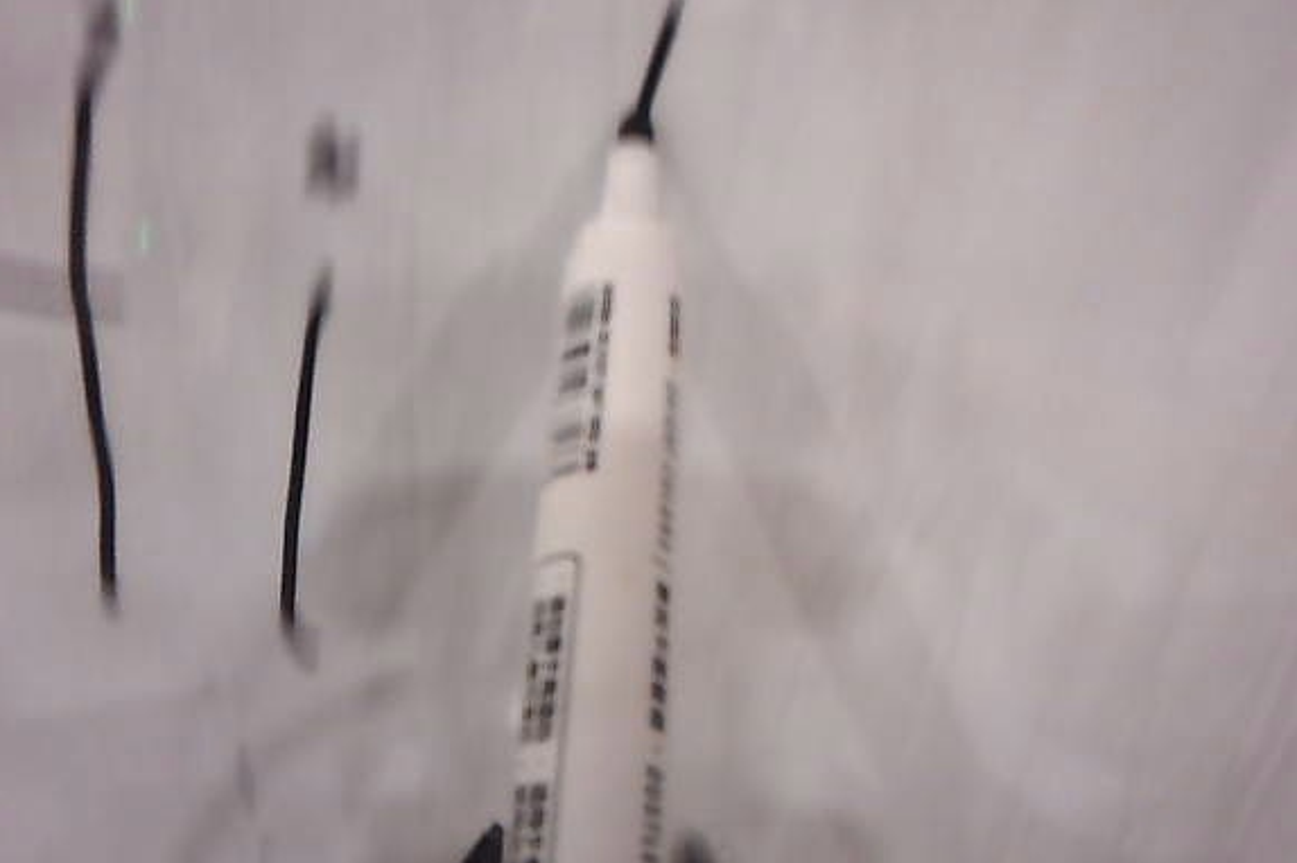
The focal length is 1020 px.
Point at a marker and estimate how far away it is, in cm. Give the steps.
Pixel: (602, 579)
Opposite edges: (539, 498), (674, 505)
Apparent size = sqrt((674 - 539)^2 + (505 - 498)^2) = 135 px
Actual size ≈ 1.3 cm
Distance from the camera = focal length * actual size / apparent size = 1020 * 1.3 / 135 = 9.8 cm
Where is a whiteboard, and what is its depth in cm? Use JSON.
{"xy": [1026, 421], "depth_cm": 14.9}
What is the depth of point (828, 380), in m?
0.15
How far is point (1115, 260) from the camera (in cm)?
14.1
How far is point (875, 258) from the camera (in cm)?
14.1
